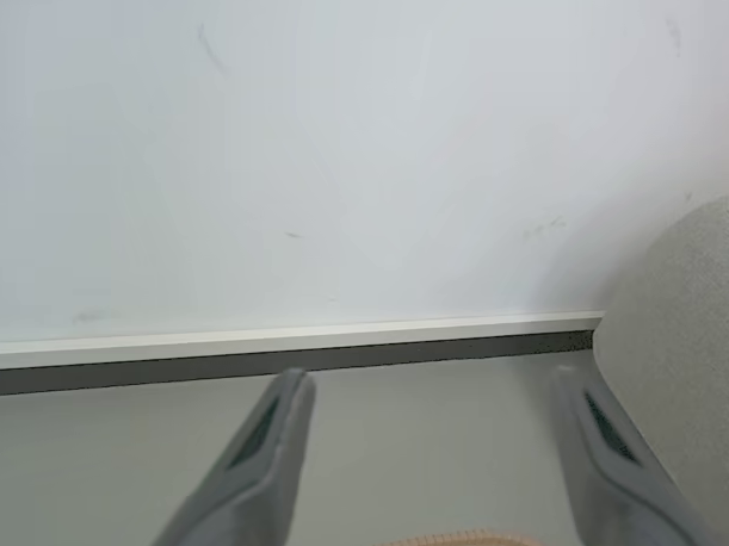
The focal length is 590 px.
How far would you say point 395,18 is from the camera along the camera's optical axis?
0.513m

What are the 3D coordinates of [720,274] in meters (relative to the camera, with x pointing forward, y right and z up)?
(0.507, 0.325, 0.000)

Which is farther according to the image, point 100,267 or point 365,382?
point 365,382

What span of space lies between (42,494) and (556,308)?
2.090 feet

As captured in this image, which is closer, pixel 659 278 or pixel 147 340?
pixel 659 278

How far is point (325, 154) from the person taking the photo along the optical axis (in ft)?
1.881

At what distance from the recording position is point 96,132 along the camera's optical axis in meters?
0.515

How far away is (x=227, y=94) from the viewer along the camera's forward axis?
0.521 m

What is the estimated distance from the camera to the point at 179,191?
564 mm

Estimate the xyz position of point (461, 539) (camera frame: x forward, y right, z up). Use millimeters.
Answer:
(408, 71, -197)

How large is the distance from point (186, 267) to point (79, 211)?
0.109m

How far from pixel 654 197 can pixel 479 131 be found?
267mm

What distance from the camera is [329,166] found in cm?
58.2

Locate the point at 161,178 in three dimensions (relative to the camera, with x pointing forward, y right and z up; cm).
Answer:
(55.1, -18.0, 8.3)

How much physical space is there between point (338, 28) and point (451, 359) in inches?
17.59

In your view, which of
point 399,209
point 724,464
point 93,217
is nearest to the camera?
point 724,464

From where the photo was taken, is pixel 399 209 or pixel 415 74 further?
pixel 399 209

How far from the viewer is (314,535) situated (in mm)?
556

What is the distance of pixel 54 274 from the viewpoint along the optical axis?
1.914 ft

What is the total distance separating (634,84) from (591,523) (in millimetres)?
619

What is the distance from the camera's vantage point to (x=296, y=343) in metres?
0.696

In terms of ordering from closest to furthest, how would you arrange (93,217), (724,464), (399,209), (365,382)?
(724,464) < (93,217) < (399,209) < (365,382)

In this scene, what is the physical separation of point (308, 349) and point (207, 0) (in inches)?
15.30
